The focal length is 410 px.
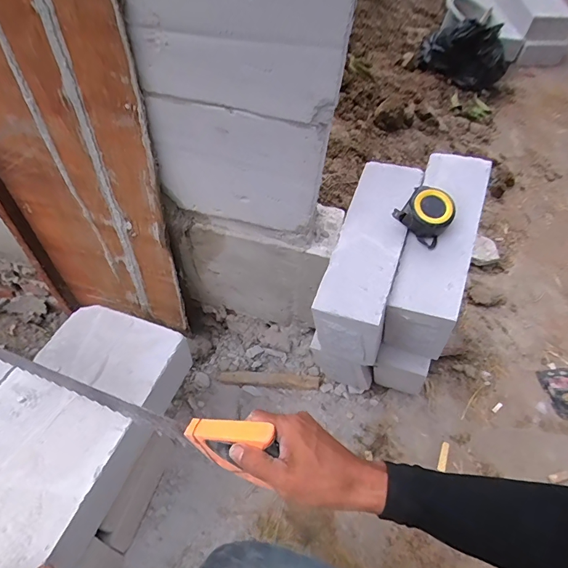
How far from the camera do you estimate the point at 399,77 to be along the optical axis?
1365mm

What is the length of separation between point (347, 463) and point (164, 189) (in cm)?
45.6

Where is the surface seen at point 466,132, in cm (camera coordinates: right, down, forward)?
(59.2, -49.2, 131.3)

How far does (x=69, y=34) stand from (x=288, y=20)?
0.240 metres

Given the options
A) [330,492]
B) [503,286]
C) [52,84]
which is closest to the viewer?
[330,492]

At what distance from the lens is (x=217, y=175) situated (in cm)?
57.8

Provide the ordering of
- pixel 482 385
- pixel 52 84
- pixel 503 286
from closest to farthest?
pixel 52 84 → pixel 482 385 → pixel 503 286

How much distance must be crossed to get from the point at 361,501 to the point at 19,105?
61.0cm

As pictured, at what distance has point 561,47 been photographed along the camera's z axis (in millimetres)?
1378

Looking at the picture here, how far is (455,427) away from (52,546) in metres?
0.708

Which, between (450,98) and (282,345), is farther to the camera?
(450,98)

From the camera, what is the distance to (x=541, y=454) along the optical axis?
779 millimetres

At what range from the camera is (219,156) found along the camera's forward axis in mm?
550

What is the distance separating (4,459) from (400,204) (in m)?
0.640

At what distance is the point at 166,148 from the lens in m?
0.553

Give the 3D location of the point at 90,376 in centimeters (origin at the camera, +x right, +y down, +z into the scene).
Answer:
(-28.4, 13.5, 59.3)

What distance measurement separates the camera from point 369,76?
133.1 cm

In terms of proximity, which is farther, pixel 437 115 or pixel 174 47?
pixel 437 115

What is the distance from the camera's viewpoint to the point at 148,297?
32.33 inches

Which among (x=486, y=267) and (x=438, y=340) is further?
(x=486, y=267)

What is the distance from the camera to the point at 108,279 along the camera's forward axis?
0.798m

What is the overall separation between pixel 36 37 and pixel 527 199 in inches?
49.06

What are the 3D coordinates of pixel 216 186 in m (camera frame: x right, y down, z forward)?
(-0.099, -0.143, 0.593)
